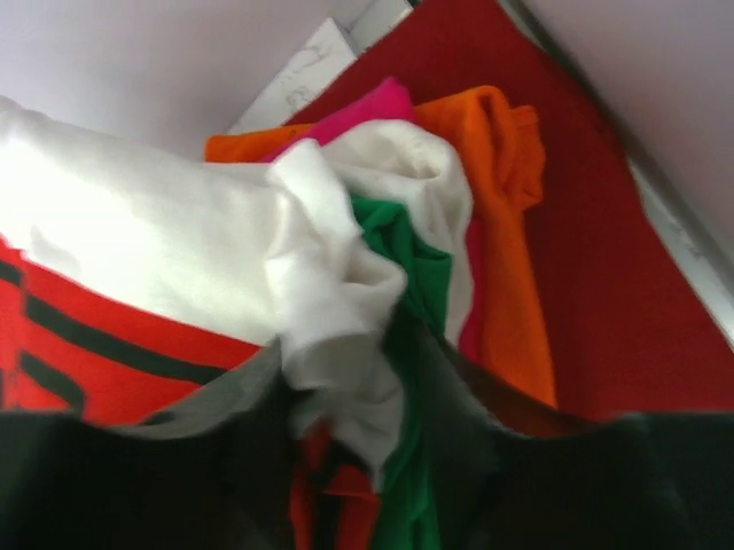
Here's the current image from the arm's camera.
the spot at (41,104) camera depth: 22cm
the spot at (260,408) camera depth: 9cm
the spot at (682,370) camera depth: 15cm
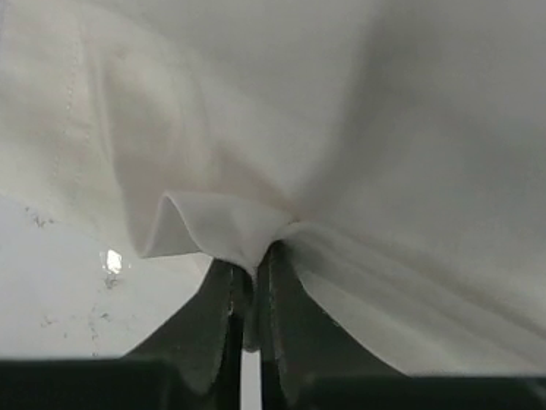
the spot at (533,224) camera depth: 12cm
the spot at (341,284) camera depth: 15cm
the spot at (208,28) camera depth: 13cm
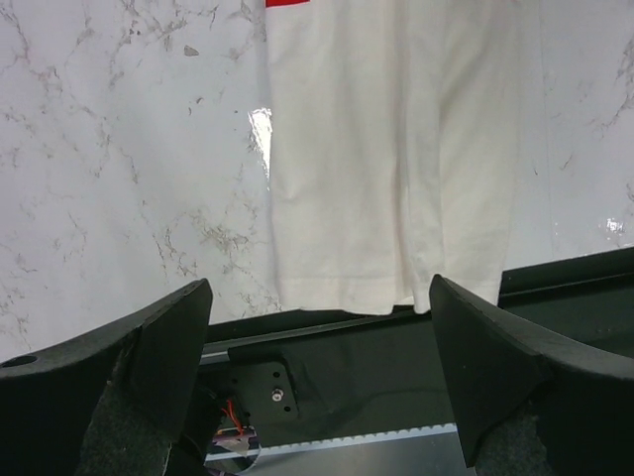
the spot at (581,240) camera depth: 31cm
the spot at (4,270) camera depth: 34cm
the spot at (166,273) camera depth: 33cm
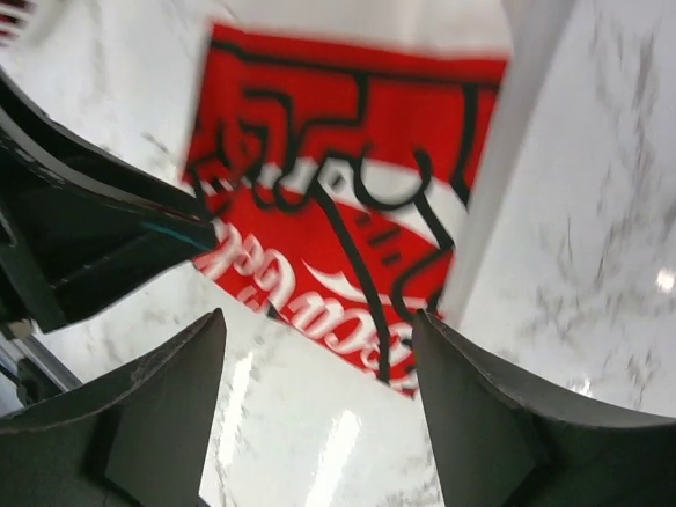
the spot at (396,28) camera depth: 25cm
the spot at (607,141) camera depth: 21cm
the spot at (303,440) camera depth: 34cm
